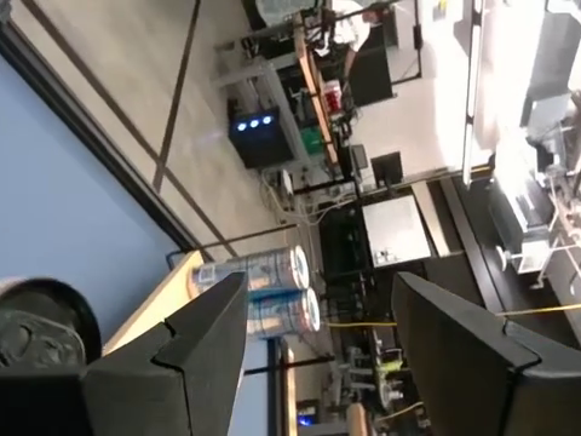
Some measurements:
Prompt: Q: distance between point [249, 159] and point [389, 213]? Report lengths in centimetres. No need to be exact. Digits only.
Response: 140

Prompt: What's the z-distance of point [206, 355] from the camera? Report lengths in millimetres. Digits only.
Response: 67

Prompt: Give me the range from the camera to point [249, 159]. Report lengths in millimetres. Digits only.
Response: 3121

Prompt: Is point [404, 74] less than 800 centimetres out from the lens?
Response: Yes.

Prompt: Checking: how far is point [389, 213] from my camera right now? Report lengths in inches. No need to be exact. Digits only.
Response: 144

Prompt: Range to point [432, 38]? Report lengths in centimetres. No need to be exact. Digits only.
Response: 331

